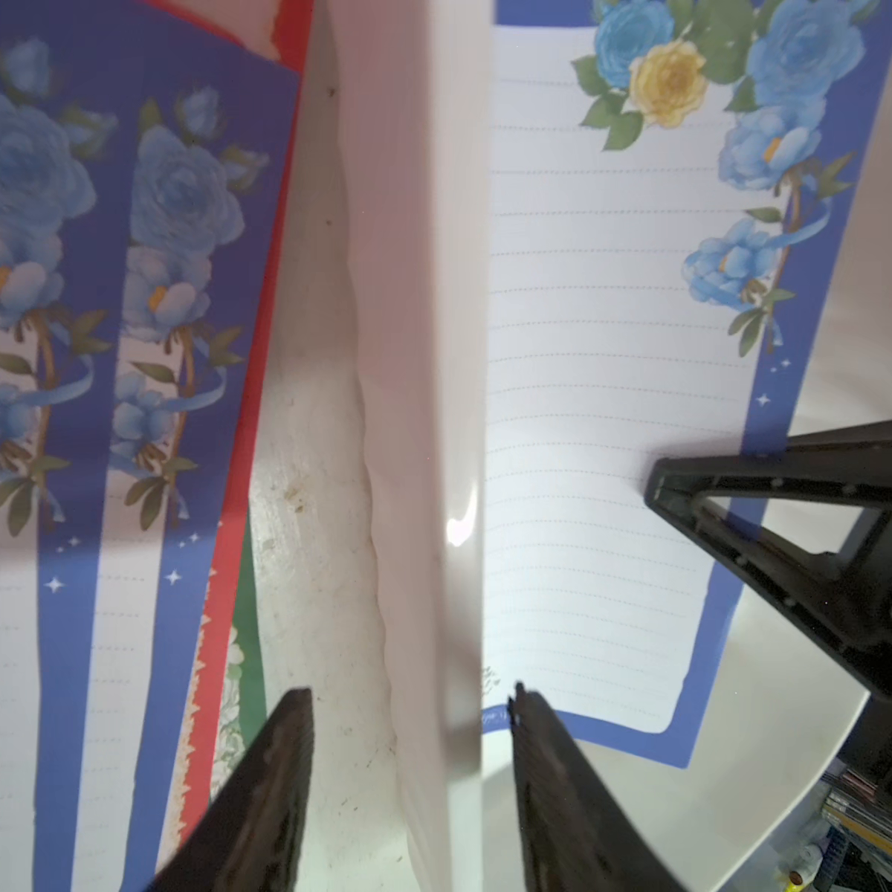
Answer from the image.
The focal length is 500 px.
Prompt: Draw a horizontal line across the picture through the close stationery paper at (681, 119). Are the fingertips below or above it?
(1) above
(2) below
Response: 2

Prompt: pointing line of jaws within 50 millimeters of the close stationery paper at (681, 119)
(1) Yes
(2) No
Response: 2

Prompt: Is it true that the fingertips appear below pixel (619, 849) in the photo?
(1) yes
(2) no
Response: 2

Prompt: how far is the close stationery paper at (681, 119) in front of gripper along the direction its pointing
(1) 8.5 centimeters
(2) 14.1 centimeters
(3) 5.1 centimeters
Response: 1

